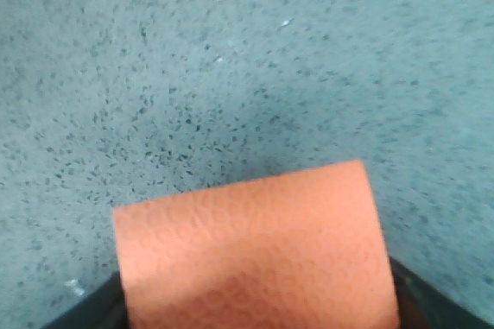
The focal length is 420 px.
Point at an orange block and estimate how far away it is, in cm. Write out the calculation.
Location: (257, 282)
Edges: (130, 323), (392, 284)
Span in pixels = sqrt((392 - 130)^2 + (323 - 284)^2) = 265 px
True span: about 5.8 cm
Distance from the camera = focal length * true span / span in pixels = 420 * 5.8 / 265 = 9.2 cm
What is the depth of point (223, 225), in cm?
9.7
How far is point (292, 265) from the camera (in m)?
0.095
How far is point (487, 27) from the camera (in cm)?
20.2
